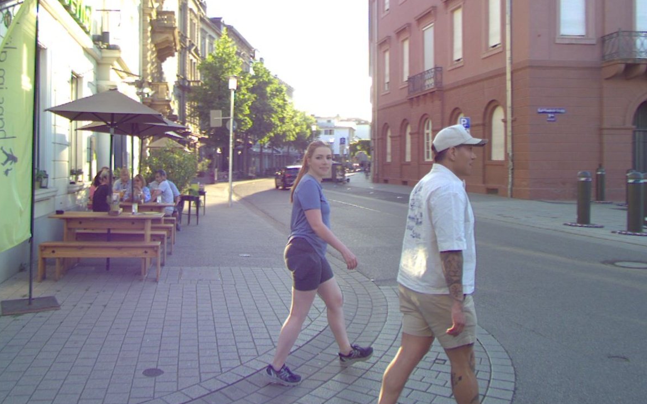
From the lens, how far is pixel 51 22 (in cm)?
855

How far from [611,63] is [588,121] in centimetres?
224

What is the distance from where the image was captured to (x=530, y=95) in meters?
22.3

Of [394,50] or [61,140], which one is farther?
[394,50]

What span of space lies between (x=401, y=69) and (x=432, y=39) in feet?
14.0

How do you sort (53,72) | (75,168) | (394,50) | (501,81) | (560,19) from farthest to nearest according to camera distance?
(394,50)
(501,81)
(560,19)
(75,168)
(53,72)

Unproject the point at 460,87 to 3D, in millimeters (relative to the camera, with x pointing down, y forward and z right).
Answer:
(-5389, 27661, 6495)

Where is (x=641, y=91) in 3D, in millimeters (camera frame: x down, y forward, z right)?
(-4174, 23106, 12055)

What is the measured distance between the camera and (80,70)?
1099 centimetres

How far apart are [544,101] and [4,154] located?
21.1m

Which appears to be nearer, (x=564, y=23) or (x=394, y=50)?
(x=564, y=23)

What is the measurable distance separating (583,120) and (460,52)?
7.22 m

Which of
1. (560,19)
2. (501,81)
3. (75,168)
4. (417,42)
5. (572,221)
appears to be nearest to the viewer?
(75,168)

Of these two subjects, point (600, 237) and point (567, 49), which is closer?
point (600, 237)

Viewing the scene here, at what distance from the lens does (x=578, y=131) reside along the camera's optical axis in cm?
2281

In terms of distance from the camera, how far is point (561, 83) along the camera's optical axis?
22.5 meters

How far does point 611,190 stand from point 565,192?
1.78 metres

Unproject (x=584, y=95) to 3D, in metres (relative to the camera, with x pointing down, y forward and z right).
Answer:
(-4.00, 22.77, 9.87)

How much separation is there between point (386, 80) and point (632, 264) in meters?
30.4

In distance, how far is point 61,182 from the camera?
9454 millimetres

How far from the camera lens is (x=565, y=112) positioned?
22640mm

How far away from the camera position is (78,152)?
11.5 metres

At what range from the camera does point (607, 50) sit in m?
22.9
